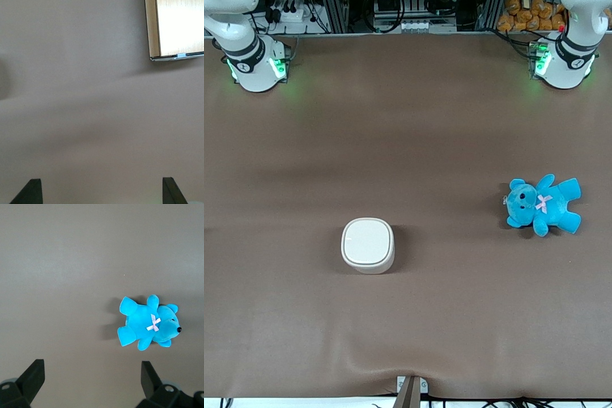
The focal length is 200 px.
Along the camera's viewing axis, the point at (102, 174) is 702 mm out.
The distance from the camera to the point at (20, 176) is 720 mm.
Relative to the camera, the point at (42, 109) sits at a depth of 666 mm.
